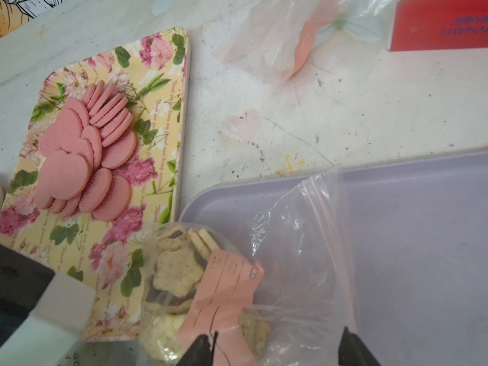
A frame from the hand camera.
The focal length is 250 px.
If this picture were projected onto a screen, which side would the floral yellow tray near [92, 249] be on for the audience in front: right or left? Left
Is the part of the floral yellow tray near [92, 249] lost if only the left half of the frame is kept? No
